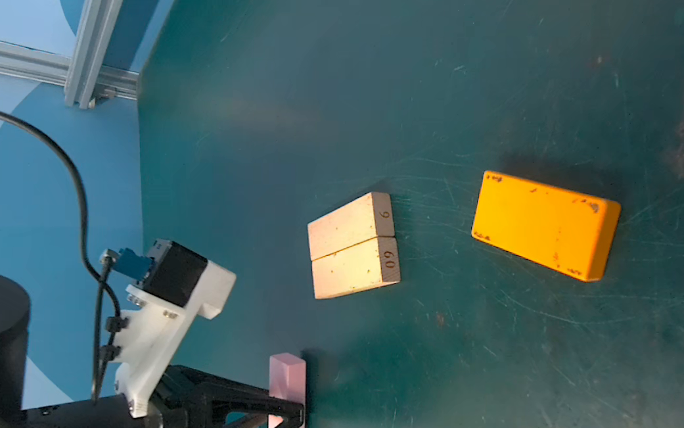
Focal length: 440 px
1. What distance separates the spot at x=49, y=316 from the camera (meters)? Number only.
0.738
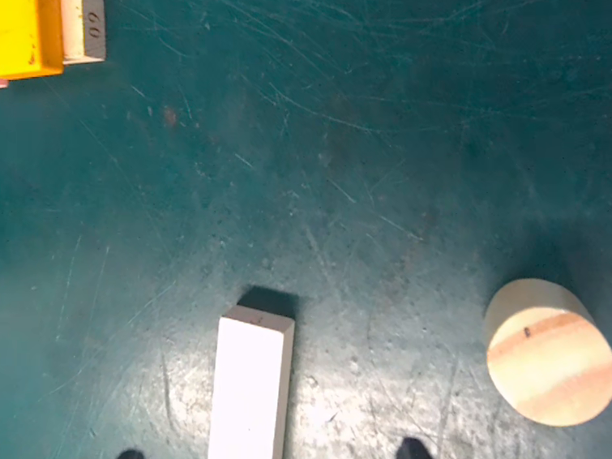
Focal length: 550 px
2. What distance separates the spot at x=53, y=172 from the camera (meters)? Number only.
0.224
